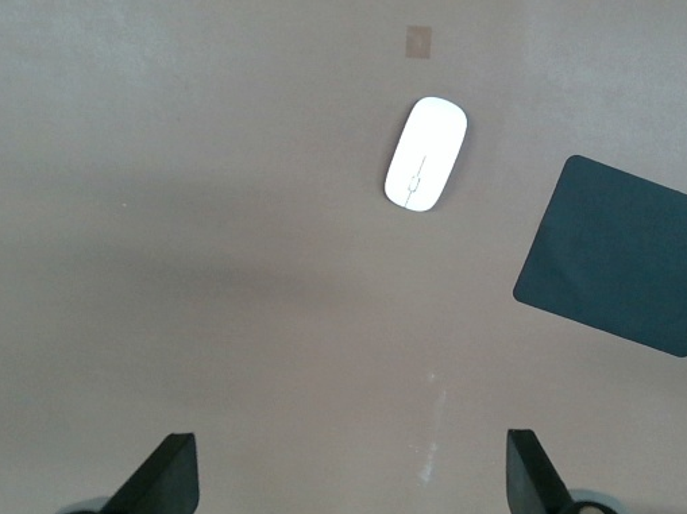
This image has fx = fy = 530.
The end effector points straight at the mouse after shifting 5.4 centimeters right and 13.7 centimeters up.
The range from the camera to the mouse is 51.6 centimeters.
